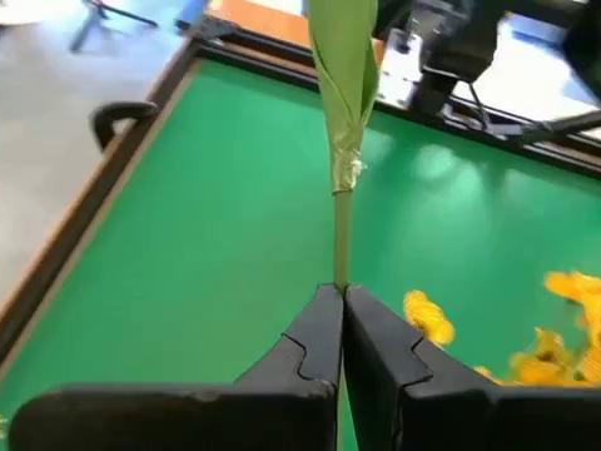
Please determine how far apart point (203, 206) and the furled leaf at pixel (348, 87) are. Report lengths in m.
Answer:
0.412 m
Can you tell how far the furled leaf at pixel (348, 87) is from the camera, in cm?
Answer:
10.3 cm
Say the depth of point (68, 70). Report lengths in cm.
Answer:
172.2 cm
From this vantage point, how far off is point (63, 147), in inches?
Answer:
60.2 in
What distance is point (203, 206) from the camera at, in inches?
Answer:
19.4 in
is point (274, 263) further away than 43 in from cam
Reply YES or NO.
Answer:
NO
